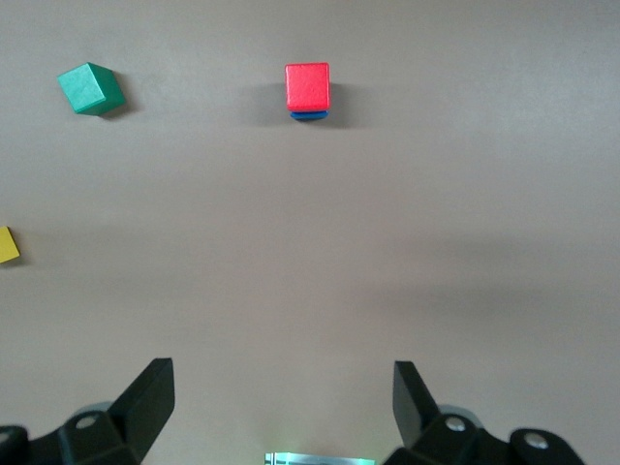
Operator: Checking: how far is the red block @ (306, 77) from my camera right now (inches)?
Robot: Around 16.5 in.
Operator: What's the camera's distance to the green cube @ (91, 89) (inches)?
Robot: Around 18.5 in.
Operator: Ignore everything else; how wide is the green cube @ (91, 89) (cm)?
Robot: Around 6.5 cm.
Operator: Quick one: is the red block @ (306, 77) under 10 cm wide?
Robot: Yes.
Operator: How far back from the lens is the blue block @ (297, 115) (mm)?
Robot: Around 479 mm.
